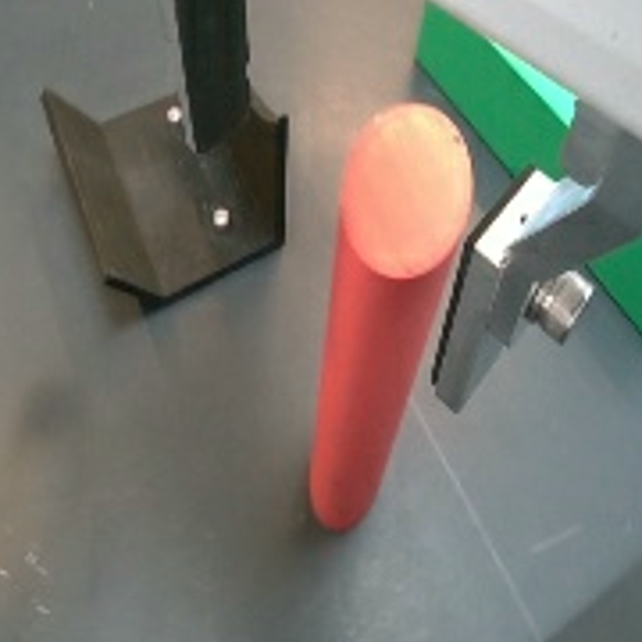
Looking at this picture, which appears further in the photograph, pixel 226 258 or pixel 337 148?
pixel 337 148

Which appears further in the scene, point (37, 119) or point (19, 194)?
point (37, 119)

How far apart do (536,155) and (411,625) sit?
0.23m

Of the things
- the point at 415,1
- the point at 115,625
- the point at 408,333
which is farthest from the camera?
the point at 415,1

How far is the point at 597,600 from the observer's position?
262 millimetres

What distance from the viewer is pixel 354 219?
0.494ft

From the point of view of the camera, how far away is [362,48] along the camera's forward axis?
426mm

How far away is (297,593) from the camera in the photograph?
0.830 feet

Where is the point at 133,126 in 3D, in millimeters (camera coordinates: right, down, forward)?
(-123, -96, 363)

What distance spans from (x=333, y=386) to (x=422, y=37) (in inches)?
11.23

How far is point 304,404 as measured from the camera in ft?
0.97

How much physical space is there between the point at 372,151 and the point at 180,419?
0.17m

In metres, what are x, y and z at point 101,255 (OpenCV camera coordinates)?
(-0.112, -0.025, 0.280)

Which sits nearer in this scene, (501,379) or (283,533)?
(283,533)

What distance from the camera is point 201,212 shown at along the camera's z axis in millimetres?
337

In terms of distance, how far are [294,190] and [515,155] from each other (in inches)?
5.78

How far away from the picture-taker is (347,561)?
261 millimetres

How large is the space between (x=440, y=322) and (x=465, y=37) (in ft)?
0.51

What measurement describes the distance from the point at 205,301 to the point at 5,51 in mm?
228

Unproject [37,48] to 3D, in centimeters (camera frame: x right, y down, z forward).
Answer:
(-20.8, -15.0, 40.1)

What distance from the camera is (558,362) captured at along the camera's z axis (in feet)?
1.04

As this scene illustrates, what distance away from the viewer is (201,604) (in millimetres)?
247

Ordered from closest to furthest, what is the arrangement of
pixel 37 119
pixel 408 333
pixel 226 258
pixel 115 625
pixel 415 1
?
pixel 408 333, pixel 115 625, pixel 226 258, pixel 37 119, pixel 415 1
